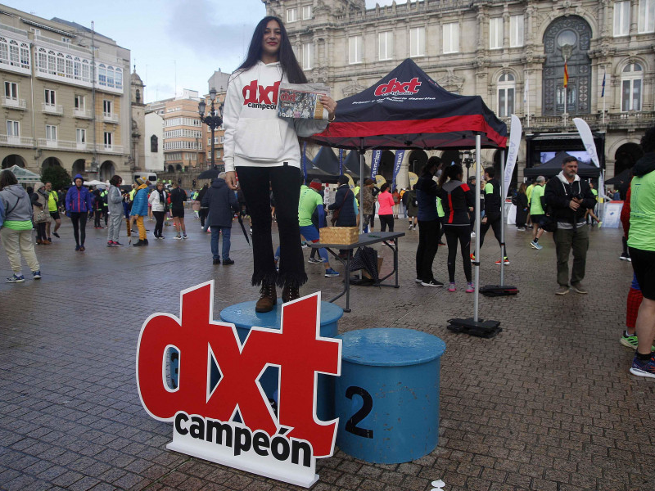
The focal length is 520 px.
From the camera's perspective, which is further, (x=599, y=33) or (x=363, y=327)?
(x=599, y=33)

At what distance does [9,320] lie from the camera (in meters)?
6.03

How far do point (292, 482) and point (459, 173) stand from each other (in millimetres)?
6108

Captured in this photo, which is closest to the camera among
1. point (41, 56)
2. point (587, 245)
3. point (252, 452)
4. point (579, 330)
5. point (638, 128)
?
point (252, 452)

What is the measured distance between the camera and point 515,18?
41.5 metres

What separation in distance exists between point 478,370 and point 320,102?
8.37 feet

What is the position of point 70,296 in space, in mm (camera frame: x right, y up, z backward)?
(-3734, -744, -7433)

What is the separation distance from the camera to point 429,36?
43832 mm

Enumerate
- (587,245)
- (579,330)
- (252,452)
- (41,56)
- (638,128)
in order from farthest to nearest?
(41,56) > (638,128) > (587,245) > (579,330) > (252,452)

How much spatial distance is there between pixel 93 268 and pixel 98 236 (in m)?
9.29

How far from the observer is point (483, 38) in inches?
1648

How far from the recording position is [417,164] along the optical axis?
156 feet

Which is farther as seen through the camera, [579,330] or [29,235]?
[29,235]

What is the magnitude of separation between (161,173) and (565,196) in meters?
76.3

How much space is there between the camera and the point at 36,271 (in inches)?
354

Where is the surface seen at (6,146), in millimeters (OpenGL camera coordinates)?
(-27029, 8388, -43006)

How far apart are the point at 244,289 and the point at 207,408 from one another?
5314 millimetres

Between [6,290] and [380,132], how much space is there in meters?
6.28

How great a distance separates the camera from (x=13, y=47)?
142 ft

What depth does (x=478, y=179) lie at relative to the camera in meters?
5.38

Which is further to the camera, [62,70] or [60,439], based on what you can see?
[62,70]

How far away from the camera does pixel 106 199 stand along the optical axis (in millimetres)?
23681

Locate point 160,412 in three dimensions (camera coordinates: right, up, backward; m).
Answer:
(-0.97, -0.97, -2.98)
